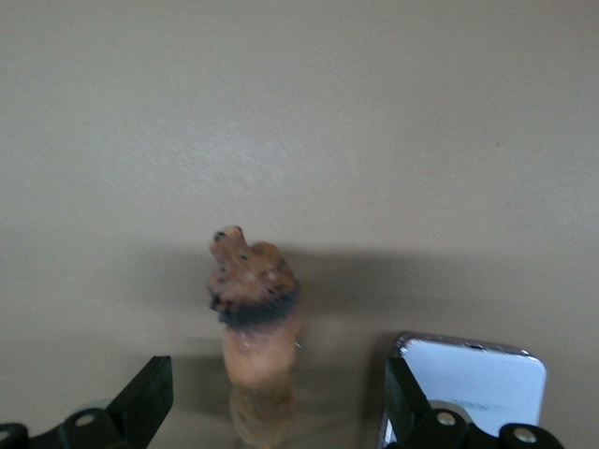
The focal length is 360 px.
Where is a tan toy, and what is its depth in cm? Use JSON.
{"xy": [253, 284], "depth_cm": 12.1}
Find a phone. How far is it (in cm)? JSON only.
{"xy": [493, 381], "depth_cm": 18.9}
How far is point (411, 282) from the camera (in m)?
0.196
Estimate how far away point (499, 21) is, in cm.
19.2
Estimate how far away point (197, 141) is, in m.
0.189
